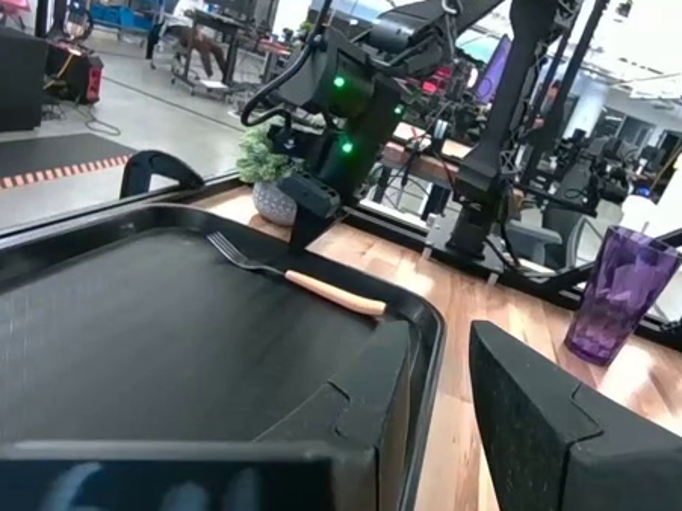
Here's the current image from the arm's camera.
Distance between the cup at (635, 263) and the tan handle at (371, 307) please roughly 297 mm
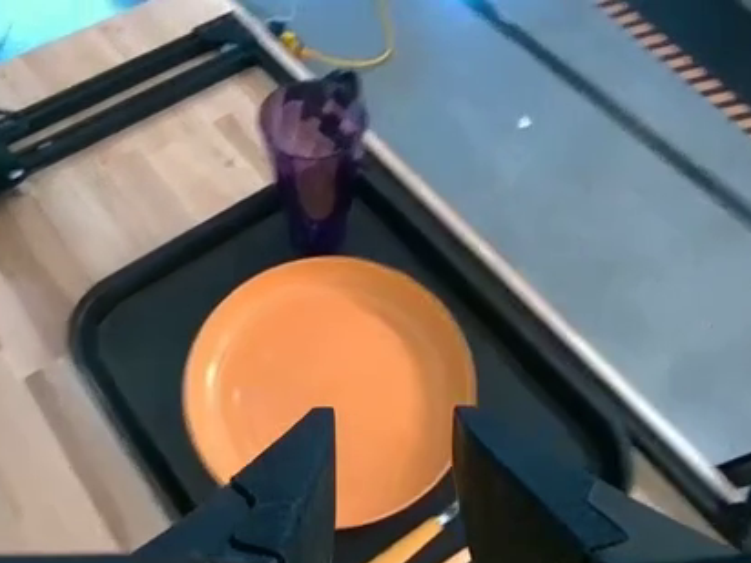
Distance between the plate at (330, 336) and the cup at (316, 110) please roughly 207 mm
